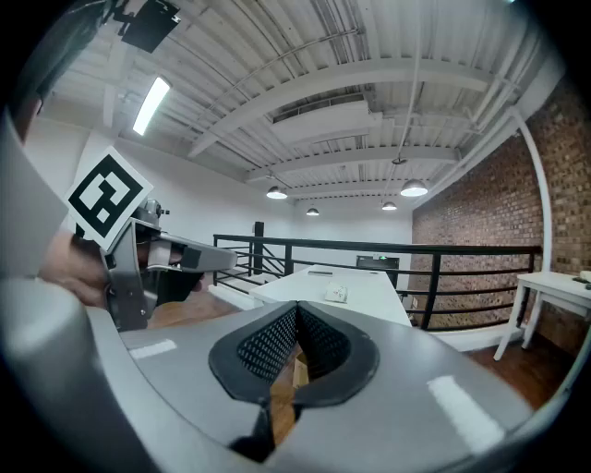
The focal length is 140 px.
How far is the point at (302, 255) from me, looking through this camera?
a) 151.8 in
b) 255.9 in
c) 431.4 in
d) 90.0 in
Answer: b
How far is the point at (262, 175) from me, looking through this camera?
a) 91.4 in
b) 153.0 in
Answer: b
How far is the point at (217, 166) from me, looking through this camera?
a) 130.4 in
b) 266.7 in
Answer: a
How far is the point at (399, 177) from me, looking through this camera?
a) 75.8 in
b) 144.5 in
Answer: b
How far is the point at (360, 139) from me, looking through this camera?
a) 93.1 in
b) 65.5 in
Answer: a
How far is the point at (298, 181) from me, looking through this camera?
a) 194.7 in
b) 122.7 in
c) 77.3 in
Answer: a
